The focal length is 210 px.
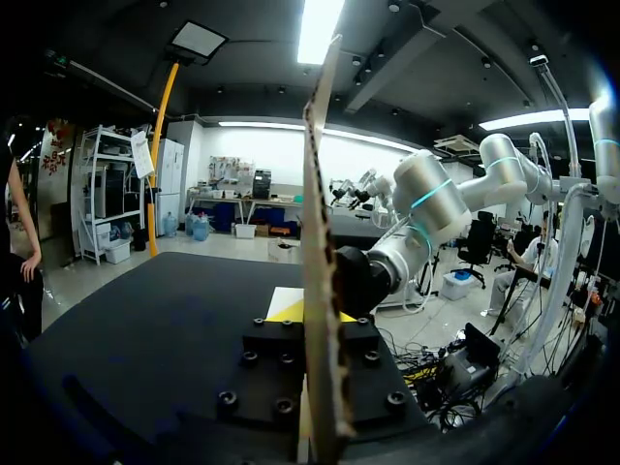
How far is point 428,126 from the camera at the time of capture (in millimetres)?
4442

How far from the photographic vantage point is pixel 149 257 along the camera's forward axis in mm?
2241

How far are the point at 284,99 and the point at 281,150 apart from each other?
1276 millimetres

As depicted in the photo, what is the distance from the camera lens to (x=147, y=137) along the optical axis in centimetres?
259.7

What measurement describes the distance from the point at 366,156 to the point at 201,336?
203.09 inches

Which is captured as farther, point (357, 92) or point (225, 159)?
point (225, 159)

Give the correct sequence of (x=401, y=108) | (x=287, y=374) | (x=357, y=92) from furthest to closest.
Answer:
1. (x=401, y=108)
2. (x=357, y=92)
3. (x=287, y=374)

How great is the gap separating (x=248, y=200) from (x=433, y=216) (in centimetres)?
424.5

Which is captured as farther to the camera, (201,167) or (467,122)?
(201,167)

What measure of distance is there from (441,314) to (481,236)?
1.744m

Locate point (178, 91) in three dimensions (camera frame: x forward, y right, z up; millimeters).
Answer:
(3069, -2959, 3022)

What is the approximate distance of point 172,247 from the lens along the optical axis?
2807 mm

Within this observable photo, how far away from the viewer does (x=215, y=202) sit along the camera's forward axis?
426.1cm

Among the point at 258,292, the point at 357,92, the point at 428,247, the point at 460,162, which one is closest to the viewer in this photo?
the point at 428,247

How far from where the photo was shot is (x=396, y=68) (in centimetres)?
206.1

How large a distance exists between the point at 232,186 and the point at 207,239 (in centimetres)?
161.5

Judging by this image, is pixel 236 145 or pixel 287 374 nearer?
pixel 287 374

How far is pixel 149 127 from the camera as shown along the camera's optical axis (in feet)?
8.002

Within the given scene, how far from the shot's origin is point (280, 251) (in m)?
2.382

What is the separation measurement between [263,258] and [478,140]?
214.60 inches

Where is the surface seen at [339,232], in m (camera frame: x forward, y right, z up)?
(1.391, 0.190, -0.039)

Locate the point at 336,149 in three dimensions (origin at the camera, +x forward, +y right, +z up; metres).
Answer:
(4.702, 0.605, 1.886)

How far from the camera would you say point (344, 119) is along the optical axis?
4.278m
